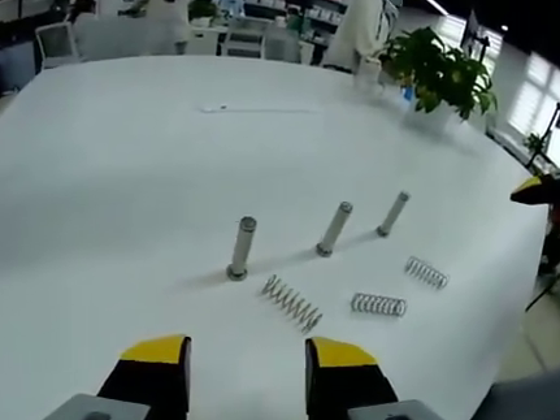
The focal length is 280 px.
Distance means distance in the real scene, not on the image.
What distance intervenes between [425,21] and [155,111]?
646.4 centimetres

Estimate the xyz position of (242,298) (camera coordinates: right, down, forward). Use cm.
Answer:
(-2.9, 6.9, 20.5)

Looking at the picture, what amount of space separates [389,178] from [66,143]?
0.51 metres

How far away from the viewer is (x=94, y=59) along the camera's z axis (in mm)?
802

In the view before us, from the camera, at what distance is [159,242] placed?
0.736 feet

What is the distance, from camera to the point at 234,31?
2.48 metres

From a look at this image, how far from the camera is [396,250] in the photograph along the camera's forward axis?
29.5cm

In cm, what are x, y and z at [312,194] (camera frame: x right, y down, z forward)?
(4.0, -1.9, 33.7)

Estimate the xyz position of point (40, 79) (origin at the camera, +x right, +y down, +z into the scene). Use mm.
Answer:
(-718, -412, 531)

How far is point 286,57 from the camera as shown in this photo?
2380 millimetres

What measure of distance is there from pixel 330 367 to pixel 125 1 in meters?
3.30

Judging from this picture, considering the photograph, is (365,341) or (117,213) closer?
(365,341)

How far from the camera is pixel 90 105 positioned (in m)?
0.41

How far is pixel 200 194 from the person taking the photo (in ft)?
0.94

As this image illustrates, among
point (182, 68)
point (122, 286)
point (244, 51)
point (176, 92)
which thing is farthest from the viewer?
point (244, 51)

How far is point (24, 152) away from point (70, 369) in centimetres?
34.1

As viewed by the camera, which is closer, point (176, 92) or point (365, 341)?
point (365, 341)

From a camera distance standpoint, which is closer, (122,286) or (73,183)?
(122,286)

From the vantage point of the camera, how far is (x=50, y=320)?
0.14 m

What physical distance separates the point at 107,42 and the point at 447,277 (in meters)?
1.32

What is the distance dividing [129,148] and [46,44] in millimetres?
2069

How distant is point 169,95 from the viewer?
1.666 feet

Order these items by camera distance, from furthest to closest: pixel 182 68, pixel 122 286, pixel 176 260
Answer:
pixel 182 68 → pixel 176 260 → pixel 122 286
